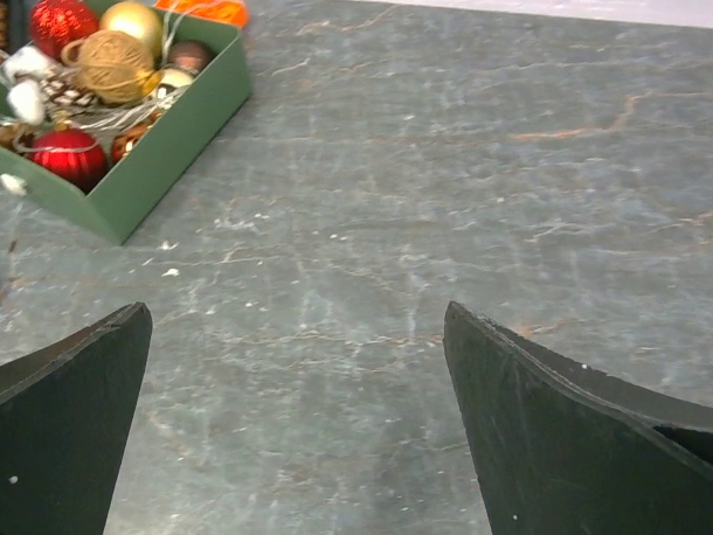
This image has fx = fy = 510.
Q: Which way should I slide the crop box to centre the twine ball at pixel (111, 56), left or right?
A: left
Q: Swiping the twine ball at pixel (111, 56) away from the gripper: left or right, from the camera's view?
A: left
